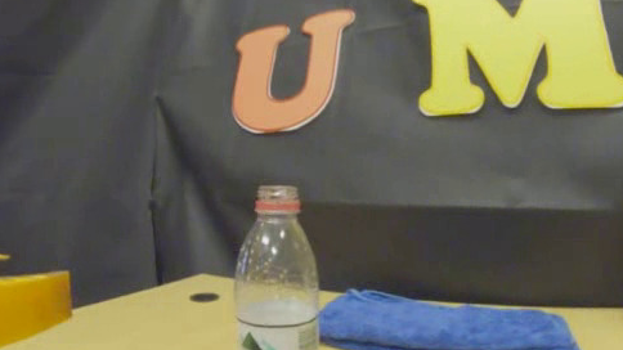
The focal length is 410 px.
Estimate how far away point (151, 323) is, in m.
0.561
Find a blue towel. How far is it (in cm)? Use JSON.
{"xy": [375, 323], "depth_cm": 53.0}
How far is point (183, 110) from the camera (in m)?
0.925
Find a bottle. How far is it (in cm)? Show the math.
Location: (278, 304)
Edge pixels: (237, 318), (317, 317)
Size in pixels = sqrt((317 - 237)^2 + (318 - 317)^2) = 80 px
Physical size ≈ 5.7 cm
Depth = focal length * physical size / size in pixels = 410 * 5.7 / 80 = 29.2 cm
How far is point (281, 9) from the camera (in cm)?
84.6
